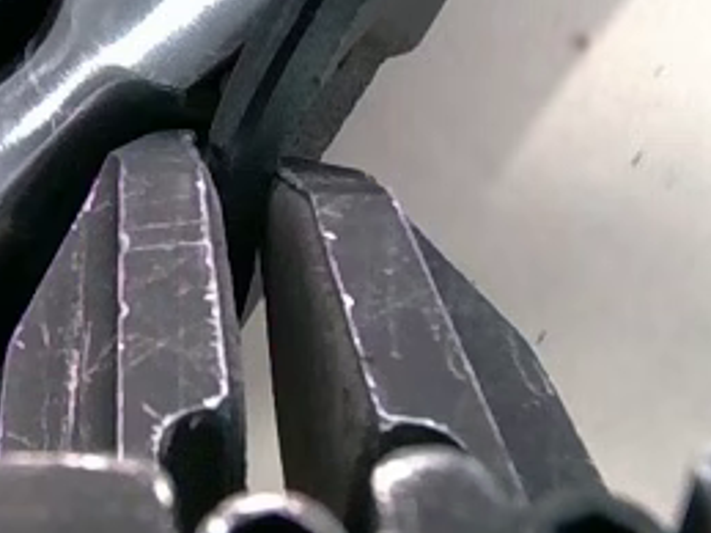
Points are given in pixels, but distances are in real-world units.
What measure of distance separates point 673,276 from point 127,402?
0.087m

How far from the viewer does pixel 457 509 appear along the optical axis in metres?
0.051

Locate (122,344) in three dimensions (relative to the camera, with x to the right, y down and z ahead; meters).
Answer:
(-0.014, 0.005, 0.066)

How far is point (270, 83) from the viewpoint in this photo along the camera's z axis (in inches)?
3.57

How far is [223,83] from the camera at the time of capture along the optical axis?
9.6 cm

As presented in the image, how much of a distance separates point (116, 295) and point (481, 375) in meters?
0.023

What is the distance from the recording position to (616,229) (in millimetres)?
134

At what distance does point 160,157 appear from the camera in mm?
90

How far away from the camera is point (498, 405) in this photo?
0.066 meters

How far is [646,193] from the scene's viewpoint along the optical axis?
133 mm

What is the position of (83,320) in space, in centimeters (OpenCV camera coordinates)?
(-1.7, 0.3, 6.9)

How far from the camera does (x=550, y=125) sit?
5.29 inches

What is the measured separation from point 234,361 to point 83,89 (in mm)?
40

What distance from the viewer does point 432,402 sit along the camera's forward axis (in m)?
0.064

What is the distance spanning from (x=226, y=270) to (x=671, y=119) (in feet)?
0.249

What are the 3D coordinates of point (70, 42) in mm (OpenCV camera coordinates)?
(-26, -20, 95)
